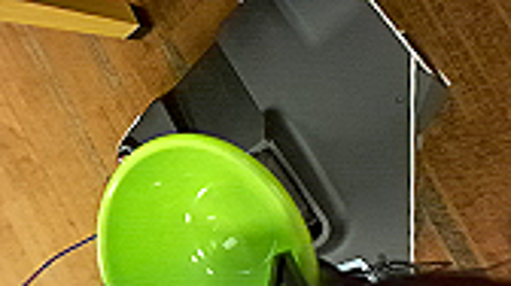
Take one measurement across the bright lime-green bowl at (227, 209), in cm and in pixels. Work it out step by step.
Real size ≈ 10.3 cm
Opposite edges: (101, 209), (296, 209)
Size in the image = 296 − 101 = 195 px
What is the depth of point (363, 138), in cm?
39.2
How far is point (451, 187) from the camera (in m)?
0.616
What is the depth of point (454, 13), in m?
0.548
